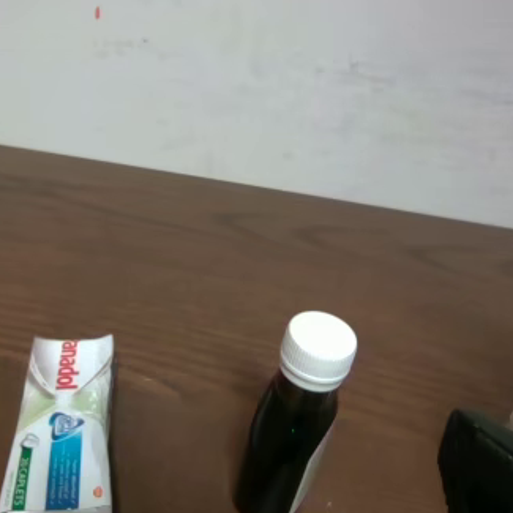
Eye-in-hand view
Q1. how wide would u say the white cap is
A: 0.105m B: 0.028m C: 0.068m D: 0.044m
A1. B: 0.028m

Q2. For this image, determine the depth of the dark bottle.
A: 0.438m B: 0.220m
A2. B: 0.220m

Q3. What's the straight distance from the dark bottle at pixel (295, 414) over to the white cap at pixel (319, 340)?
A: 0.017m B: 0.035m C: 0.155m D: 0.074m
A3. B: 0.035m

